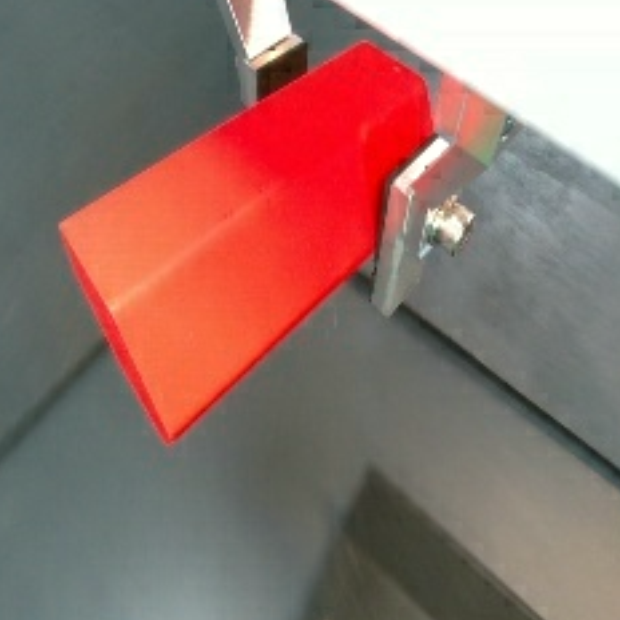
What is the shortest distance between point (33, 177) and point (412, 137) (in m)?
0.27

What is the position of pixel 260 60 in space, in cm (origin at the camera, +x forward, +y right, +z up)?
(13.8, -1.6, 6.2)

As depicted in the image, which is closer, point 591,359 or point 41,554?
point 41,554

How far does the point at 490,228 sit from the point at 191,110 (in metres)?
0.26

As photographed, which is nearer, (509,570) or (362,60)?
(362,60)

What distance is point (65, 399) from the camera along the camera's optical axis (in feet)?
0.99

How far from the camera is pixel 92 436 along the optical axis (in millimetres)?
292

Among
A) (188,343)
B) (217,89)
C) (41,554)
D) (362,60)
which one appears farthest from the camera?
(217,89)

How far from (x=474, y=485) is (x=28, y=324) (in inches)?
12.84

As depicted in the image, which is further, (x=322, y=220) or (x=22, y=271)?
(x=22, y=271)

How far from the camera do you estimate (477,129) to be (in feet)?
0.34

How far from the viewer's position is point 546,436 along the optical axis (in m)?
0.32

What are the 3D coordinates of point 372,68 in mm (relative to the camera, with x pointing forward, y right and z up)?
(137, 21, 60)

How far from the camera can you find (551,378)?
318 millimetres

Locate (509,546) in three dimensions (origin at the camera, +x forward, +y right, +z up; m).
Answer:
(0.284, 0.136, -0.121)

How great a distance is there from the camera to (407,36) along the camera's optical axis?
0.08 m

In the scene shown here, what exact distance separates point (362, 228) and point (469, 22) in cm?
6.1

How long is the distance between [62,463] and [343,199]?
264 mm

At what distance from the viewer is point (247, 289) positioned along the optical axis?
4.14 inches

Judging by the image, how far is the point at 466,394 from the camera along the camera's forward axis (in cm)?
33.3

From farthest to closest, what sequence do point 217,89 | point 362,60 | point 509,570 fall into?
point 217,89, point 509,570, point 362,60

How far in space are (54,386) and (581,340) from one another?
387 millimetres

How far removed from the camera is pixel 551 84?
0.06 metres
